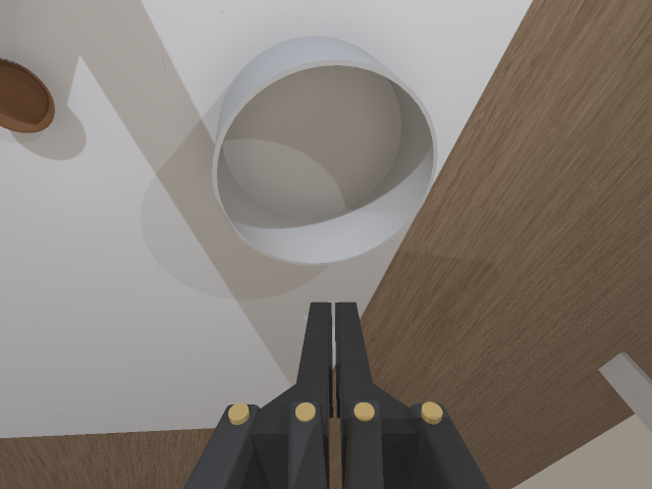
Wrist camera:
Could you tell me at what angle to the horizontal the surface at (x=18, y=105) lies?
Roughly 0°

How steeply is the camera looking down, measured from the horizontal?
Roughly 49°

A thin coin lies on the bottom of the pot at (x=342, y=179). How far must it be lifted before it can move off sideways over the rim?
Roughly 3 inches

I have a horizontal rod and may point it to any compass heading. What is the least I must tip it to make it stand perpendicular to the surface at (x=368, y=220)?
Roughly 0°

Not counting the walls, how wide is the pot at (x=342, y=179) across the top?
Roughly 7 inches

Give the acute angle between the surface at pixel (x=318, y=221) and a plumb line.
Roughly 1°

